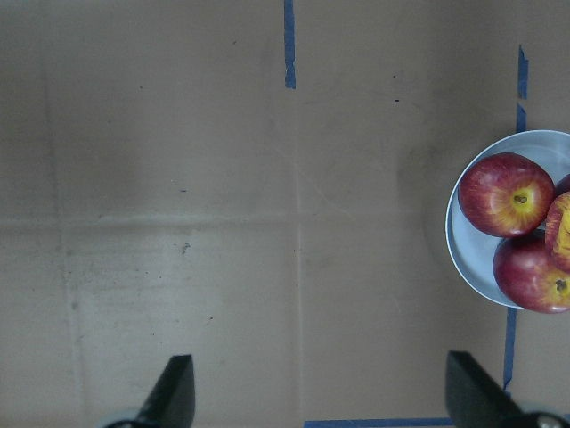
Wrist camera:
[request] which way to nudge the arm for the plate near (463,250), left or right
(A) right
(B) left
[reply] (A) right
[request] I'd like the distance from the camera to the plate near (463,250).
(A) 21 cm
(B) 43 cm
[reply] (B) 43 cm
